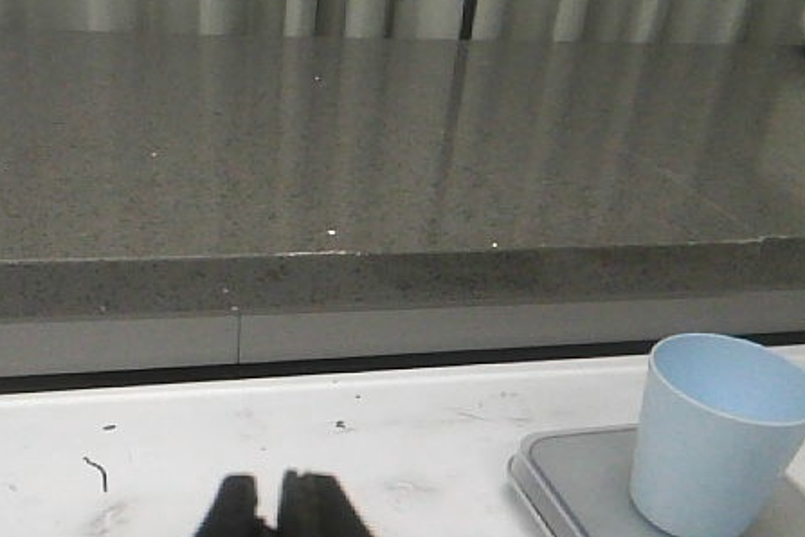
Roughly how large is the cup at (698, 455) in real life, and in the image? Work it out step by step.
True size ≈ 10.0 cm
Edges: (662, 528), (754, 344)
Size in the image = √((754 - 662)² + (528 - 344)²) = 206 px
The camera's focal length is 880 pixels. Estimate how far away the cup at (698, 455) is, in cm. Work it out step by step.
Distance from the camera = focal length × true size / size in the image = 880 × 10.0 / 206 = 42.7 cm
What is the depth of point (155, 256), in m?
0.550
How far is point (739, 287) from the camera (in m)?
0.645
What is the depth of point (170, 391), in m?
0.587
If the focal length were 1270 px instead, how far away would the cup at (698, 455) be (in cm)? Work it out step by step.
Distance from the camera = focal length × true size / size in the image = 1270 × 10.0 / 206 = 61.7 cm
